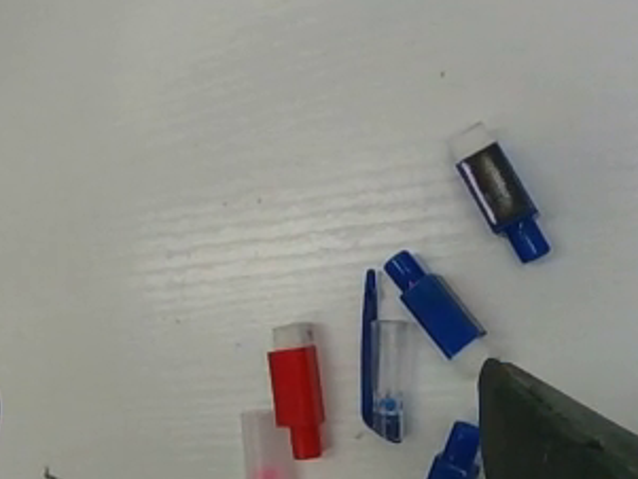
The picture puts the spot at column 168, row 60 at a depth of 28.3 cm.
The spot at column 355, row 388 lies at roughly 25.3 cm from the camera.
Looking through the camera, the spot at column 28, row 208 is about 29.8 cm away.
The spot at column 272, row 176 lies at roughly 26.6 cm from the camera.
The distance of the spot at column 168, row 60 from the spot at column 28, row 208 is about 7.5 cm.
